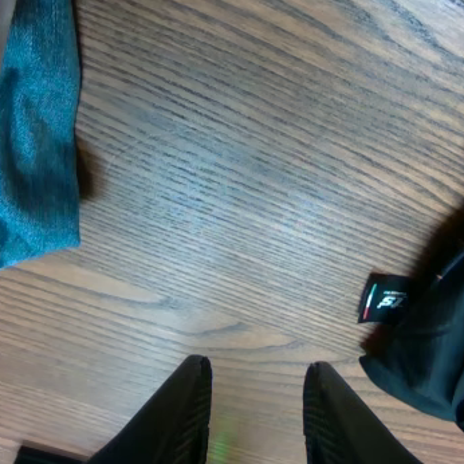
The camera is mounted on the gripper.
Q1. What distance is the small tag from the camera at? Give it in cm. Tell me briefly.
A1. Maybe 20.0 cm.

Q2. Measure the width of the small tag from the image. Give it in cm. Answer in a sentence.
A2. I'd put it at 2.1 cm.

